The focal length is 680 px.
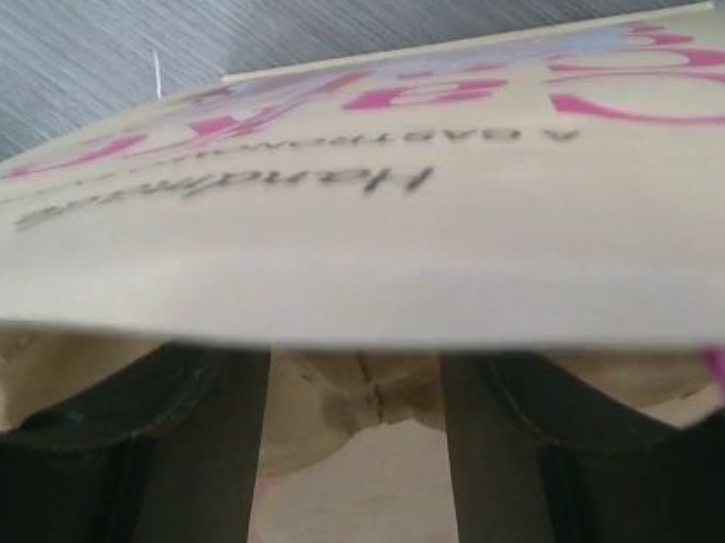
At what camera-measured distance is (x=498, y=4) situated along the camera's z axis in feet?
0.89

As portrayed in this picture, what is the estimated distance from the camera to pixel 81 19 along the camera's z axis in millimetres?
316

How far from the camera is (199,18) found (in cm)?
30.2

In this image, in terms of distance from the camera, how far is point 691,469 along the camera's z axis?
0.130ft

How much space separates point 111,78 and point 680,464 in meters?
0.33

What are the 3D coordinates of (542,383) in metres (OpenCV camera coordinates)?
(0.024, 0.015, 0.091)

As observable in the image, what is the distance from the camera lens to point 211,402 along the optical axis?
9.0 centimetres

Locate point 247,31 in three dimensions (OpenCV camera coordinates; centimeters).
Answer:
(-5.2, -10.9, 29.9)

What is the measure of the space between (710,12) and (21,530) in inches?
11.11

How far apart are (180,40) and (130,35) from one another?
0.03 m

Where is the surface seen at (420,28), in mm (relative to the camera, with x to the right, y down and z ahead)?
(25, -104, 282)

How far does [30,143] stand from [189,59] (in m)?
0.10

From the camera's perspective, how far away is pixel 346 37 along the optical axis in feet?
0.95

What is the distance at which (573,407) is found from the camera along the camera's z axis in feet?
0.27

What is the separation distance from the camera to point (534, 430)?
0.07 m

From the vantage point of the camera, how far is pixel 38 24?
1.056ft
